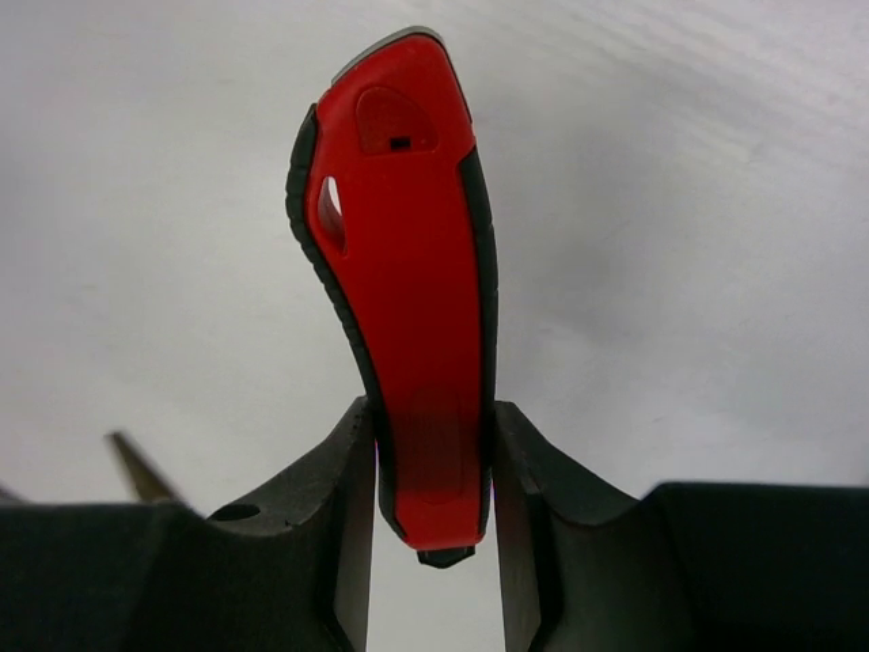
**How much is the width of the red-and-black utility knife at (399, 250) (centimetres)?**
About 3.4 centimetres, judging by the image.

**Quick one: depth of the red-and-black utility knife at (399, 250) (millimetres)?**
It's 107 millimetres away.

